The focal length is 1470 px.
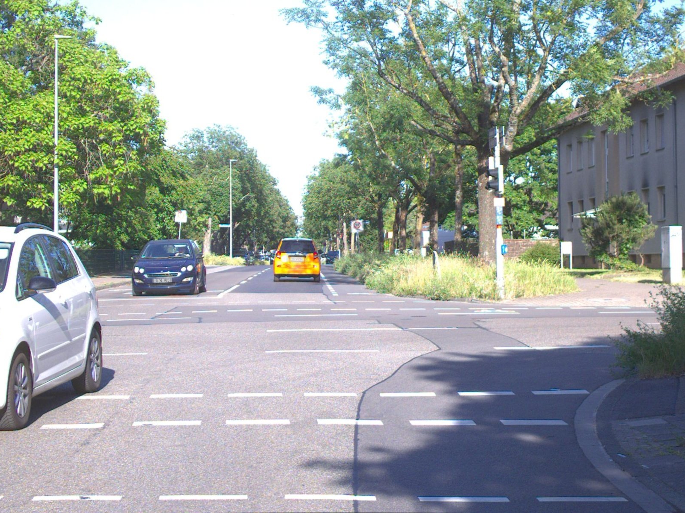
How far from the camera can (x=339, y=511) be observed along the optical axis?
7.98 metres

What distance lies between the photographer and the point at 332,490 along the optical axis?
8.54 m

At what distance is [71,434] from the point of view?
36.1 ft

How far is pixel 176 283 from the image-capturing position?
122ft

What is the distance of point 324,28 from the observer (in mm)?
38997

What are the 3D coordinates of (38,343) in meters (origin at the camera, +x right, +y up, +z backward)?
(-2.36, -0.67, -11.37)

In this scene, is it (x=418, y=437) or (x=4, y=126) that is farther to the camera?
(x=4, y=126)

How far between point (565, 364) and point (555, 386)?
2541 millimetres

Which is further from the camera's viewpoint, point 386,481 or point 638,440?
point 638,440

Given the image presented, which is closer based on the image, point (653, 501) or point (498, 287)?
point (653, 501)

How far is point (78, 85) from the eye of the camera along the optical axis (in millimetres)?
52174

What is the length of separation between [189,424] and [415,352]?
748cm

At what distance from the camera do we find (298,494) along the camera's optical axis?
27.6 feet

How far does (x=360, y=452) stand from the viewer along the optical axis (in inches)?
399

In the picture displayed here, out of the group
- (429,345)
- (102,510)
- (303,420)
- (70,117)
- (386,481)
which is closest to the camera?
(102,510)

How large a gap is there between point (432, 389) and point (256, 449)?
159 inches

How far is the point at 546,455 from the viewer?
394 inches

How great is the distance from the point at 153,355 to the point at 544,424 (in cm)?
792

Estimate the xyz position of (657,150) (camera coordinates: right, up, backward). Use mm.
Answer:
(12706, 4262, -59279)

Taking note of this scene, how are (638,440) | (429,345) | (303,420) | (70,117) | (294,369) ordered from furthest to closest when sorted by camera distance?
(70,117) > (429,345) > (294,369) > (303,420) > (638,440)

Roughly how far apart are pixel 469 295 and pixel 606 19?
7.63 meters

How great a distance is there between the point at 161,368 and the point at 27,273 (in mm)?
3892

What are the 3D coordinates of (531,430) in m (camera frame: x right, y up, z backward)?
(1.45, -1.33, -11.26)
